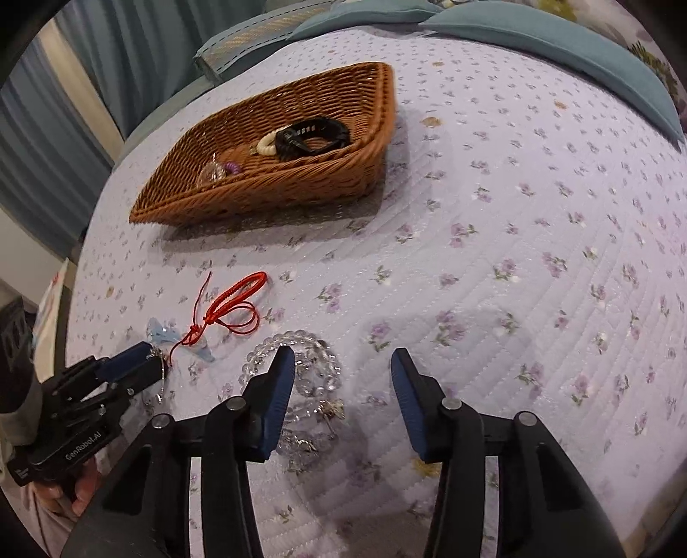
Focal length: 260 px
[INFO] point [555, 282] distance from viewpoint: 0.12 metres
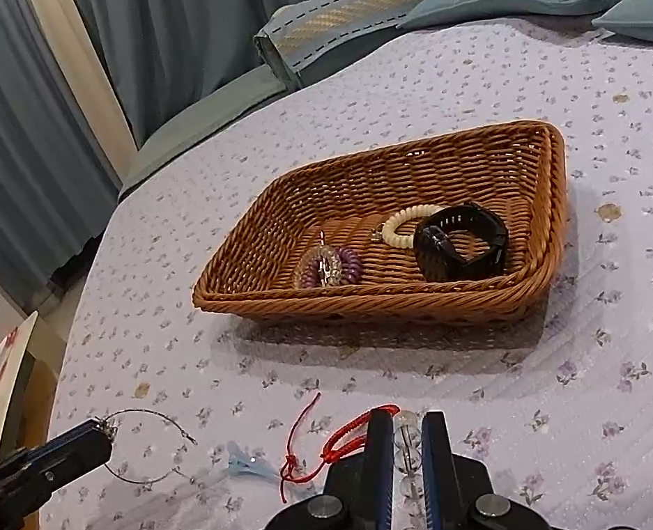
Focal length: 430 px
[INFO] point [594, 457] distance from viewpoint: 0.16 metres
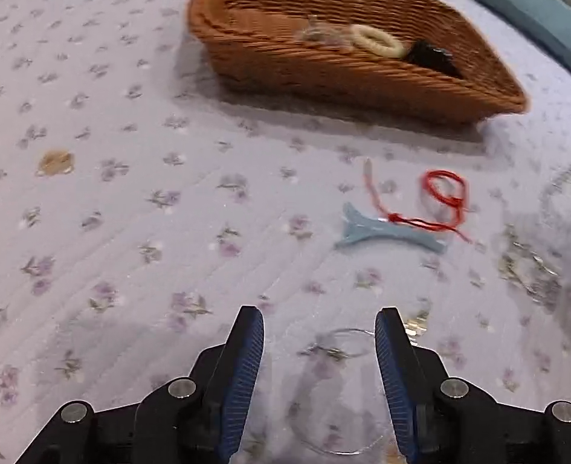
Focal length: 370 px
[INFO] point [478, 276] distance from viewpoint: 0.21 metres
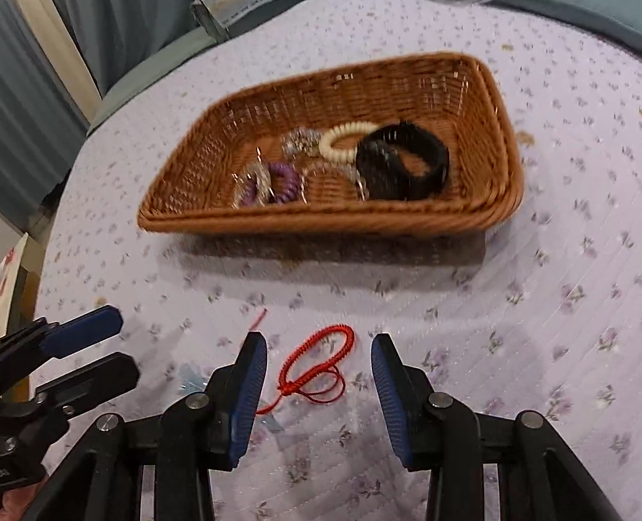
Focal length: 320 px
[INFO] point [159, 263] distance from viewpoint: 0.27 metres
